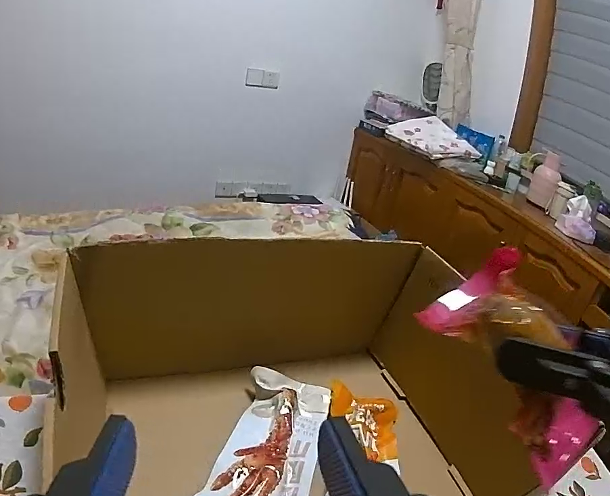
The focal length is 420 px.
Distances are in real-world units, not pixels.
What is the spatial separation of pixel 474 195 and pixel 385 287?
4.573 ft

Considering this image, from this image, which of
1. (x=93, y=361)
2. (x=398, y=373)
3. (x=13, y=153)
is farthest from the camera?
(x=13, y=153)

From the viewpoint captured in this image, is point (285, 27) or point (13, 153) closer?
point (13, 153)

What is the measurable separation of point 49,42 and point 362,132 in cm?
164.2

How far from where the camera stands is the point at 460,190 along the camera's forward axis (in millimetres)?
1675

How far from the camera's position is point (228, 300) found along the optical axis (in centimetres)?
32.0

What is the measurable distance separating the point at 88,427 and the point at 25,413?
0.110 metres

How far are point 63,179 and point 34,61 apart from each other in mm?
606

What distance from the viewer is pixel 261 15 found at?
5.916ft

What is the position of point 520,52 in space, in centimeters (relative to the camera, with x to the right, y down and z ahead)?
(109.3, -99.2, 169.5)

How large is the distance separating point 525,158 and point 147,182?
1.810m

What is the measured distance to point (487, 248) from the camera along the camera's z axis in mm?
1551

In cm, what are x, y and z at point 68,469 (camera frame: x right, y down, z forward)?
(-5.4, 5.1, 7.6)

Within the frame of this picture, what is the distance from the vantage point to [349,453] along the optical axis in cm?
9.4

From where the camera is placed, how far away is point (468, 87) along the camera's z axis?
1.968 meters

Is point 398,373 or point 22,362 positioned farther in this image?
point 22,362

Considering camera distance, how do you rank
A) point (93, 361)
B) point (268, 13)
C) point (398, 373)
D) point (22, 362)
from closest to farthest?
1. point (93, 361)
2. point (398, 373)
3. point (22, 362)
4. point (268, 13)

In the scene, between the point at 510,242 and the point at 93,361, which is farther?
the point at 510,242

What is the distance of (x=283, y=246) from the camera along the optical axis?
1.059 feet

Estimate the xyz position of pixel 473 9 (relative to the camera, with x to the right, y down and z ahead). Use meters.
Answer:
(0.917, -1.259, 1.781)

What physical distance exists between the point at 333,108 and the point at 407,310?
2003mm

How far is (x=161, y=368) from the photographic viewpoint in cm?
31.9

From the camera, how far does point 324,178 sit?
2406 mm
